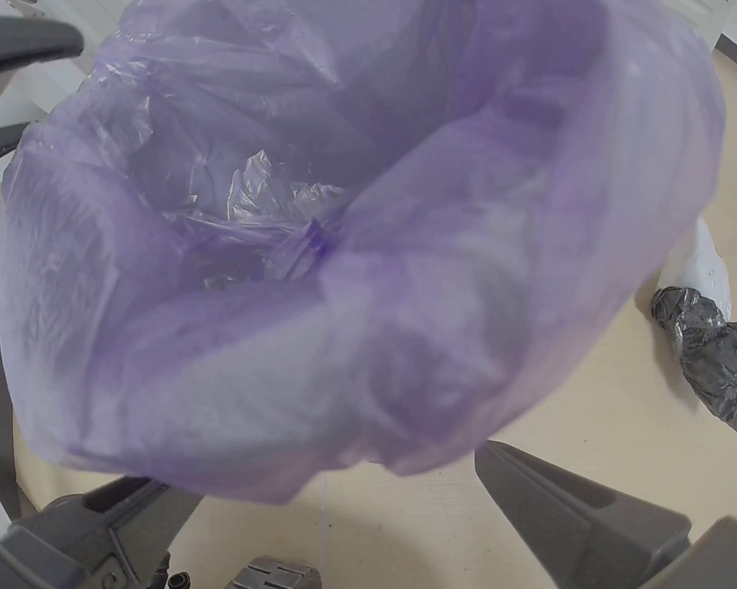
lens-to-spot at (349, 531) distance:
20.6 centimetres.
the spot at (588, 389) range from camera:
21.0 centimetres.
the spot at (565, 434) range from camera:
20.2 centimetres.
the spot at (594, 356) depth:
21.8 centimetres.
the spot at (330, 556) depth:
19.9 centimetres.
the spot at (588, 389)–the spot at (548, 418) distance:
4.9 centimetres.
